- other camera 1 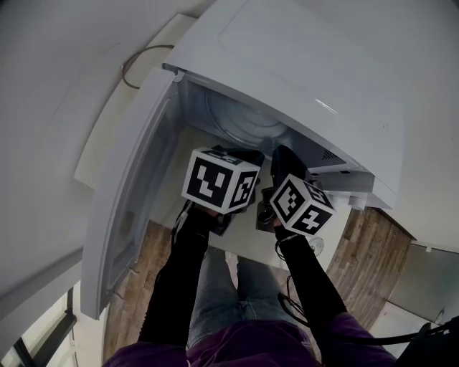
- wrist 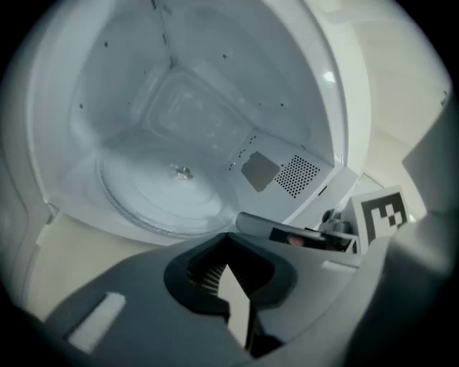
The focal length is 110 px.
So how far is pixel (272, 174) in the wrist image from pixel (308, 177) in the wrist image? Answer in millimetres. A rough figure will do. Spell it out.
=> seventy-two millimetres
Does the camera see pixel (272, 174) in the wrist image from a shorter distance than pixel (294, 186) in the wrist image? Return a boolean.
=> false
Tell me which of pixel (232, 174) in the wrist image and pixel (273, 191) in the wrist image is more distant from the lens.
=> pixel (232, 174) in the wrist image
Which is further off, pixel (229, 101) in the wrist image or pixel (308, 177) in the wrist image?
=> pixel (229, 101) in the wrist image
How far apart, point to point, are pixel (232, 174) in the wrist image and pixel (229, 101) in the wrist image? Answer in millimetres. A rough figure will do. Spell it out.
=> one hundred ninety-eight millimetres
